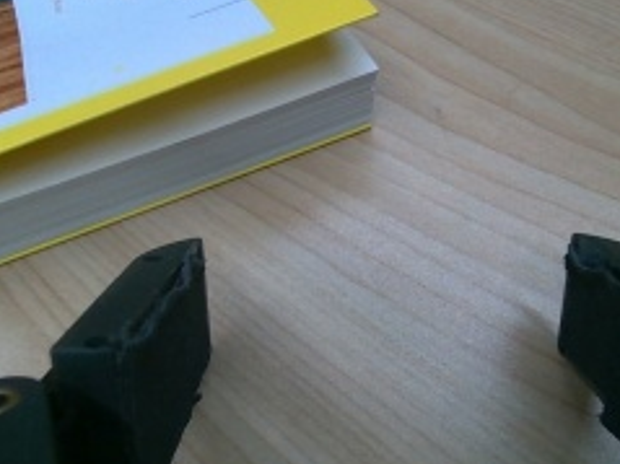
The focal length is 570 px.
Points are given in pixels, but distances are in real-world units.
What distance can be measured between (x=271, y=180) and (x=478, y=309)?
2.08 inches

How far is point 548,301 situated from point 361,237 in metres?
0.040

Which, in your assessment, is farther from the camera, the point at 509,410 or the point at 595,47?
the point at 595,47

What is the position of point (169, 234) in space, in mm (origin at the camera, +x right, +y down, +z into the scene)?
(-30, 1, 121)

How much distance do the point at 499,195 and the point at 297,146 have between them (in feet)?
0.154

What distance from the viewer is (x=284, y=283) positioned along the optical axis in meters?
0.114

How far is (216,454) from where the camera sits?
0.098 metres

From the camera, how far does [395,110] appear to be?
136mm

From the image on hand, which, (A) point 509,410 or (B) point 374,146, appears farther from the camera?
(B) point 374,146

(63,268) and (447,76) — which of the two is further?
(447,76)

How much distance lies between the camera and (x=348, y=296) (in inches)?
4.40

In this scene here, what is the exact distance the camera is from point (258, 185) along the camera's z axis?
0.416 feet

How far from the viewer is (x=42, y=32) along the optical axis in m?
0.126

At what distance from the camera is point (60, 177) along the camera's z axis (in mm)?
113

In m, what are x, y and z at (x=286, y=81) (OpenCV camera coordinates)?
(-0.005, -0.032, 0.122)

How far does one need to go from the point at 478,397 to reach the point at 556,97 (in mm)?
78

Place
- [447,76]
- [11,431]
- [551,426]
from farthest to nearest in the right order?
[447,76]
[551,426]
[11,431]

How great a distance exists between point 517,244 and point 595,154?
1.27 inches

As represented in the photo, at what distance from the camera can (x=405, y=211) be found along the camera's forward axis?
0.121 meters

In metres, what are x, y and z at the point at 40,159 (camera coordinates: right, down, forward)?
(-0.053, -0.014, 0.114)

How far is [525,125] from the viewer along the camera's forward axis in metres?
0.132

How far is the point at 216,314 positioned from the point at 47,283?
0.036 m

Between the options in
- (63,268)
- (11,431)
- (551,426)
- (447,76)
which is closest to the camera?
(11,431)
